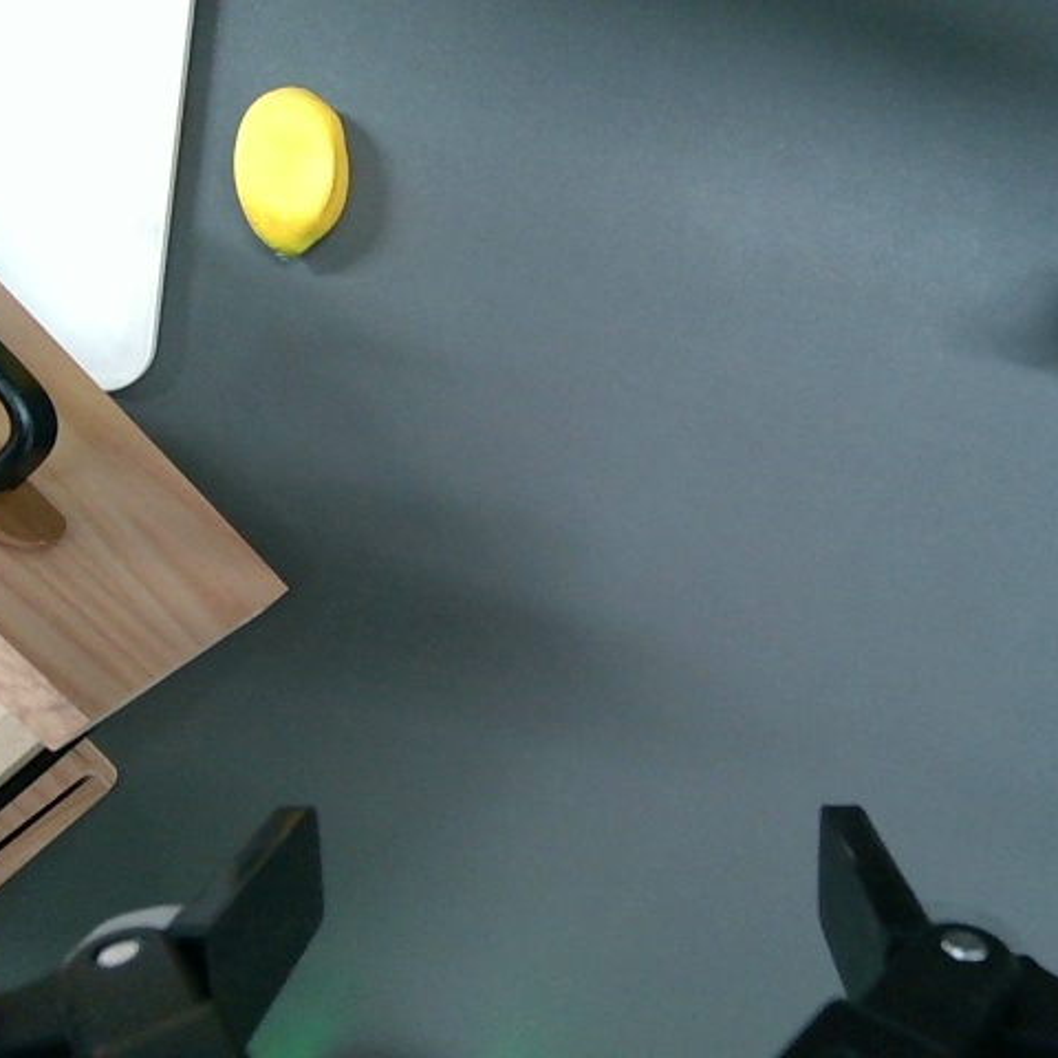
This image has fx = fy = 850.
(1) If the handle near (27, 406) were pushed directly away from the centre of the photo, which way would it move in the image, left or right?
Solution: Left.
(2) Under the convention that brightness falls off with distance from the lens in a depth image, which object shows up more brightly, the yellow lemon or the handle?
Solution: The handle.
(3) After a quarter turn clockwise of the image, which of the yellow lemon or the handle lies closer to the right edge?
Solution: The yellow lemon.
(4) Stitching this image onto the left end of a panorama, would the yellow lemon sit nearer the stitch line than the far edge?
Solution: No.
